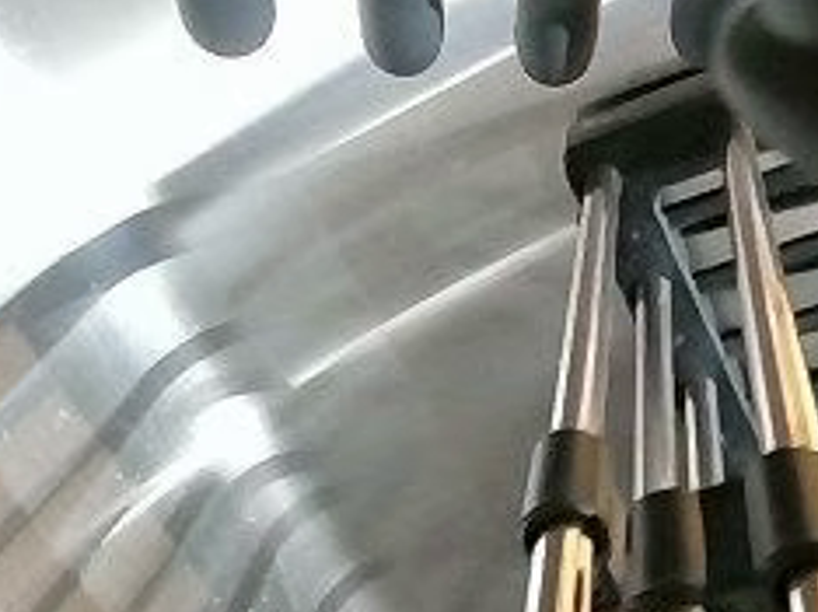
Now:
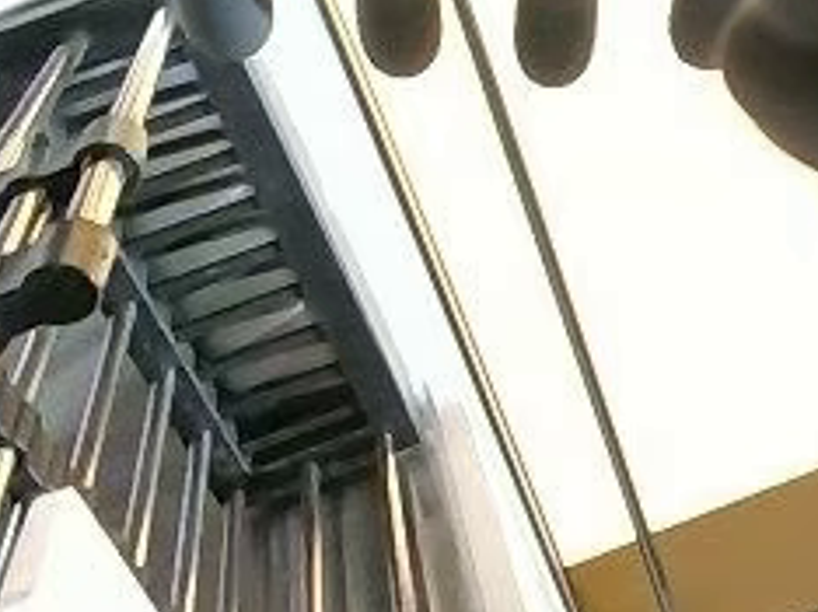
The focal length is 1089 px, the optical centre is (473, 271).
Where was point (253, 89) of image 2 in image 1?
out of view
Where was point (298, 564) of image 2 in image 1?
out of view
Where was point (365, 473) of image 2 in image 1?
out of view
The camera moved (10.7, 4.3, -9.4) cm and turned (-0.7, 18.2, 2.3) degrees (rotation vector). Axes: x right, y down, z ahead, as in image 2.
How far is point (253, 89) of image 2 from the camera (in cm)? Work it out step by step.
In image 1: out of view, so can't triangulate
Estimated depth ≈ 41.3 cm
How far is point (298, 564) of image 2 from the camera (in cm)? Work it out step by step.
In image 1: out of view, so can't triangulate
Estimated depth ≈ 43.5 cm
